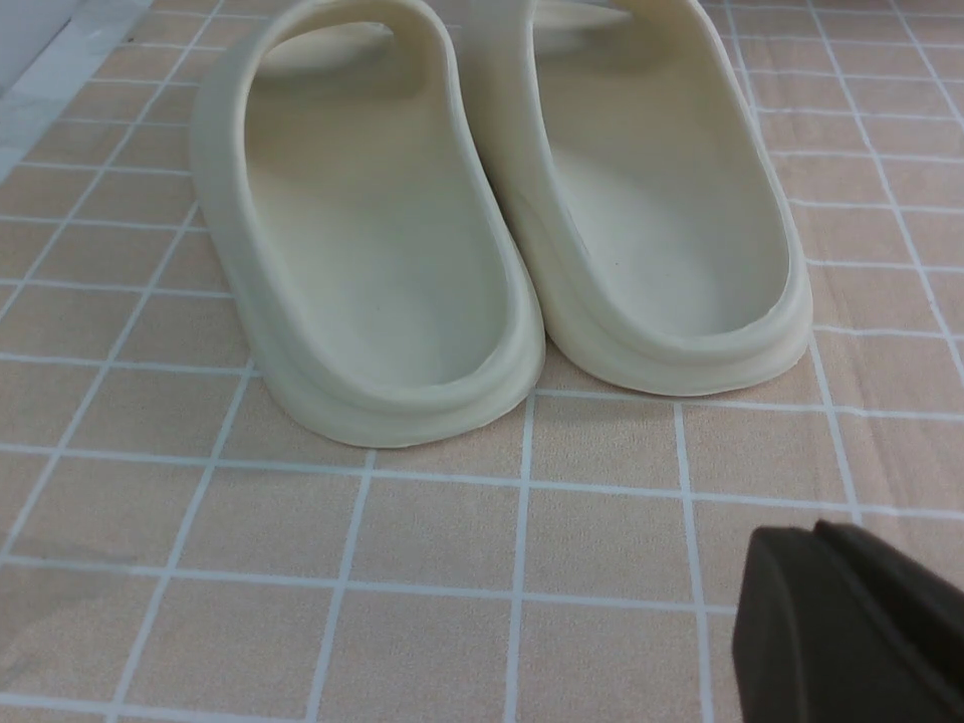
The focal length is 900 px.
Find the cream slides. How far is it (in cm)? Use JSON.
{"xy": [494, 226], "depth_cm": 30.4}
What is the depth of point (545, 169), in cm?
31.8
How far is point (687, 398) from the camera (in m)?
0.297
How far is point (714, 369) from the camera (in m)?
0.287
